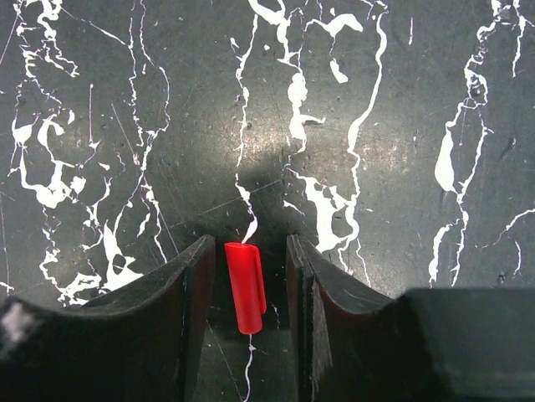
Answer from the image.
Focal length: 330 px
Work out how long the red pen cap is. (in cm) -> roughly 4.1cm
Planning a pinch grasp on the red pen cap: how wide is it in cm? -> roughly 1.4cm
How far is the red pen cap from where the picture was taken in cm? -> roughly 14.4cm
